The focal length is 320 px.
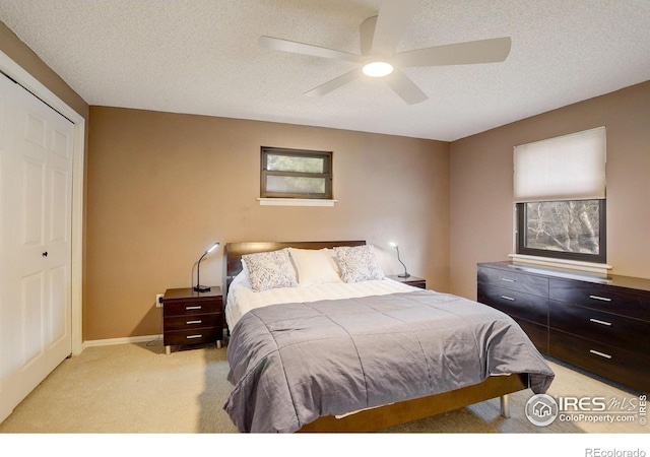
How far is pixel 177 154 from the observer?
11.3 ft

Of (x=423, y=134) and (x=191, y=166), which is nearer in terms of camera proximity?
(x=191, y=166)

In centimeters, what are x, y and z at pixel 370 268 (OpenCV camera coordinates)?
(48, 43, 346)

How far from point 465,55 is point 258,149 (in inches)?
97.6

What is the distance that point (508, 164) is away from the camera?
12.5ft

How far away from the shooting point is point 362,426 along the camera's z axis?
5.47 feet

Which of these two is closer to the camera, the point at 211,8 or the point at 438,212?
the point at 211,8

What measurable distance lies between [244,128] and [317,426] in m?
3.08

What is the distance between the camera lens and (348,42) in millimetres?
2115

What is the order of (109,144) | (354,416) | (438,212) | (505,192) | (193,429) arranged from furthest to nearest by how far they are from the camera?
(438,212), (505,192), (109,144), (193,429), (354,416)

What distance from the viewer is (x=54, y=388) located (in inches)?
94.9

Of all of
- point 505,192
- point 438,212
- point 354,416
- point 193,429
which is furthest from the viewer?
point 438,212

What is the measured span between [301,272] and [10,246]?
218 centimetres

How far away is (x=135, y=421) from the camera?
202 cm

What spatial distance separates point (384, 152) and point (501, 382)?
3.03 metres

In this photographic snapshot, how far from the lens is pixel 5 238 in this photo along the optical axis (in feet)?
6.59

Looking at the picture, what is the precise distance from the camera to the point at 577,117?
310 cm

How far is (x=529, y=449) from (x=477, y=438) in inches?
4.4

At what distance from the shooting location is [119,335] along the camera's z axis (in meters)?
3.29

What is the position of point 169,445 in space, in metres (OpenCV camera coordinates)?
(-0.36, 0.50, 0.74)

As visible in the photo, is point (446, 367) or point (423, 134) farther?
point (423, 134)

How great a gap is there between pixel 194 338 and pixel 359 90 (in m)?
2.73

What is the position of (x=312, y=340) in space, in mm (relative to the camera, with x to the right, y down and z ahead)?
(-66, 588, 1693)
